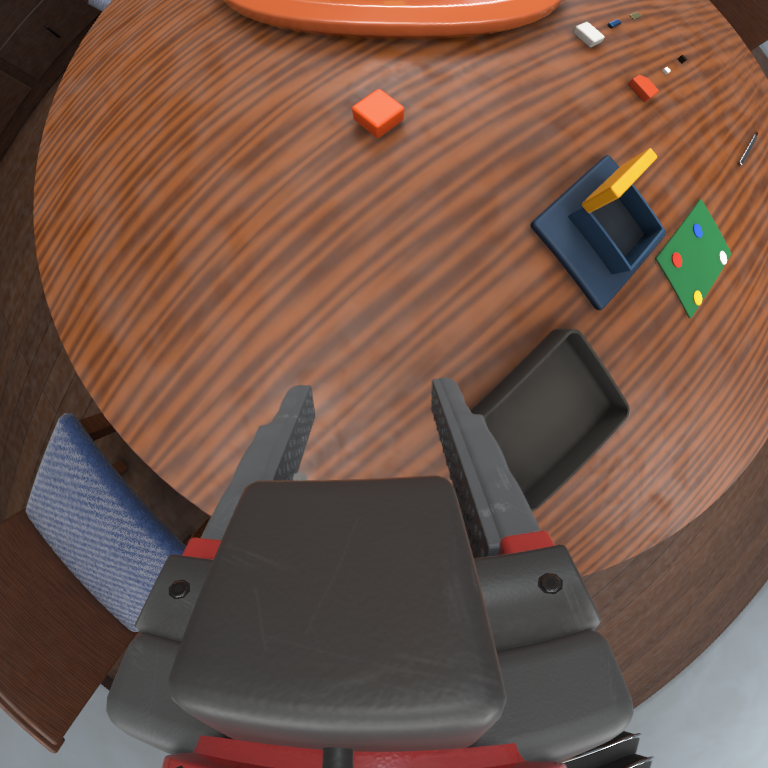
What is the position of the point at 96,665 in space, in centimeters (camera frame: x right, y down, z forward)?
(-73.4, 71.9, 49.1)

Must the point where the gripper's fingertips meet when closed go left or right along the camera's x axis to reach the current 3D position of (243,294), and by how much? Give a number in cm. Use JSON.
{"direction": "left", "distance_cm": 11.4}

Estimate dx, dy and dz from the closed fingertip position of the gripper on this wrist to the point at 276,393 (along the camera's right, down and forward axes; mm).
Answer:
(-86, 2, 125)

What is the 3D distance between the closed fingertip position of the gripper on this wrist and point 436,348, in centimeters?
13.4

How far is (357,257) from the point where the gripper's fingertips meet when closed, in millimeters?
155

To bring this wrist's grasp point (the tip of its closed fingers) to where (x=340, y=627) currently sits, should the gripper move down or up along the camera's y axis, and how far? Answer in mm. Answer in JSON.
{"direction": "down", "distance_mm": 16}

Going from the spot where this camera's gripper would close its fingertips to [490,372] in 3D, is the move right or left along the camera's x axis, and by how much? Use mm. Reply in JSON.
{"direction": "right", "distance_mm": 95}

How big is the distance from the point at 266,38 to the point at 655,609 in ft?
8.067

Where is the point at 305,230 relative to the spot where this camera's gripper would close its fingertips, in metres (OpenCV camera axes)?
(-0.060, -0.134, 0.105)

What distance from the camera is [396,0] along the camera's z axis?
0.216 m

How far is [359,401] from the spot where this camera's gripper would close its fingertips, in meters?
0.128

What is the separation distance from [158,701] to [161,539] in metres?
0.791

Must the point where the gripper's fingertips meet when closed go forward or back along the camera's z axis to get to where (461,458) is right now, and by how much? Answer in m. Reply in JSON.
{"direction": "back", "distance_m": 0.062}

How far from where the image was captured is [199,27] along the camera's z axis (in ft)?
0.750

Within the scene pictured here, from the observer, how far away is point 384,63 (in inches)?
9.68

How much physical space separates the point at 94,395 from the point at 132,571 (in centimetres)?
62.0

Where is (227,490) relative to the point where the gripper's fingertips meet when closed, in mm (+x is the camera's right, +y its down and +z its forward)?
(-40, 25, -74)

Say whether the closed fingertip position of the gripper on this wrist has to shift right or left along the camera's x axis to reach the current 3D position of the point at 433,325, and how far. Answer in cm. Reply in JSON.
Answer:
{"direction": "right", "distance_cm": 4.6}

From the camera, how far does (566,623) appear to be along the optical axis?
43 millimetres

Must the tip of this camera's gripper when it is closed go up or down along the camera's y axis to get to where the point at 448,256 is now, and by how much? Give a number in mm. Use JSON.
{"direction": "up", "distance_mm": 111}
